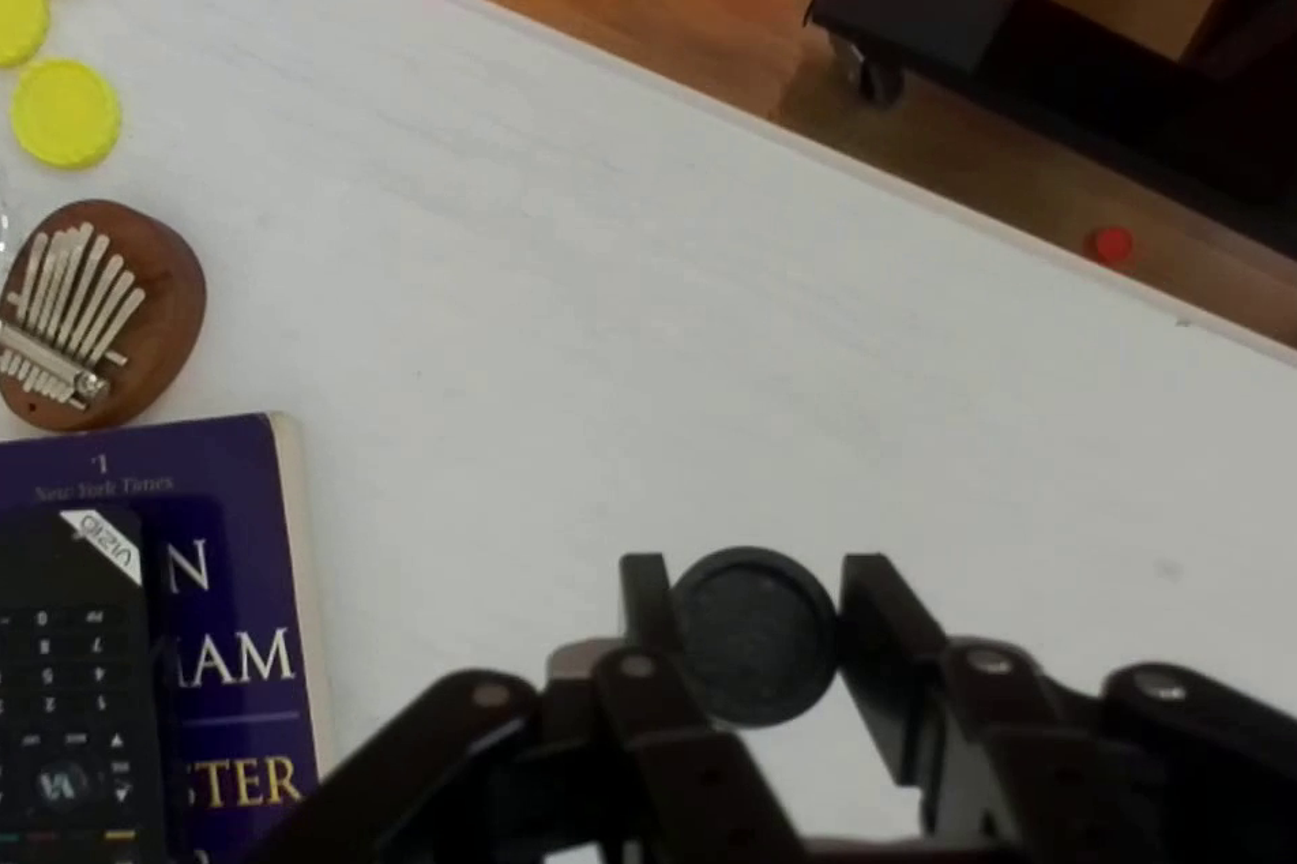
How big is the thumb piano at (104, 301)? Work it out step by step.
True span ≈ 6.9 cm
Opposite edges: (42, 428), (147, 216)
Span in the image = √((147 - 42)² + (428 - 216)²) = 237 px
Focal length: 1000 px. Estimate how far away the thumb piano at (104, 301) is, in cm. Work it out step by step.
Depth = focal length × true span / span in the image = 1000 × 6.9 / 237 = 29.1 cm
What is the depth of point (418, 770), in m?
0.104
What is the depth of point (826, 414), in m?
0.288
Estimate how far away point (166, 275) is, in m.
0.286
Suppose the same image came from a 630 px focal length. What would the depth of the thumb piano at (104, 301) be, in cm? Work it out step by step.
Depth = focal length × true span / span in the image = 630 × 6.9 / 237 = 18.3 cm
